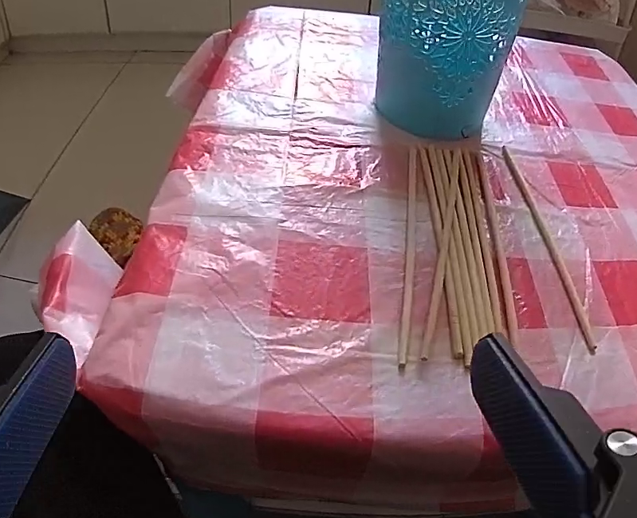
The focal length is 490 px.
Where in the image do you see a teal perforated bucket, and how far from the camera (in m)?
(450,33), 0.313 m

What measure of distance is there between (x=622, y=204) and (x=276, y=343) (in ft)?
1.010

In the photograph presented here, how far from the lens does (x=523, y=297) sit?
28.9 cm

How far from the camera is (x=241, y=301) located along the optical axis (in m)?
0.267

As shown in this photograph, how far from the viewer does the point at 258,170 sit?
13.46 inches

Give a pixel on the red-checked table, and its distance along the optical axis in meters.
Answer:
(274, 288), 0.276 meters

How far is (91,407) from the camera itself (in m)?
0.237

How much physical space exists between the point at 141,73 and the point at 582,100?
44.35 inches

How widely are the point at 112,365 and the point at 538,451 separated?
0.677 ft

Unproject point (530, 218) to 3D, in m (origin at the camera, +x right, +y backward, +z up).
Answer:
(0.157, -0.339, 0.026)

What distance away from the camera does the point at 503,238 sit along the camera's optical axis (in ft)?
1.057

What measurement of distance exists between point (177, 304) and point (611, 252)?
30.1 cm

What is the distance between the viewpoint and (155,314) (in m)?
0.252

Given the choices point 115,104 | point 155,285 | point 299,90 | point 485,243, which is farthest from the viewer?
point 115,104

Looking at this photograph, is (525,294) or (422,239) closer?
(525,294)

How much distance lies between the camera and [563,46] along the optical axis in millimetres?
549

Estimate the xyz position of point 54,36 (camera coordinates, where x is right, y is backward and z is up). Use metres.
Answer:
(-0.796, -1.222, 0.662)

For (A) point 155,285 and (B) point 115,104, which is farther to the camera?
(B) point 115,104

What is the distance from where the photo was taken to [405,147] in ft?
1.248
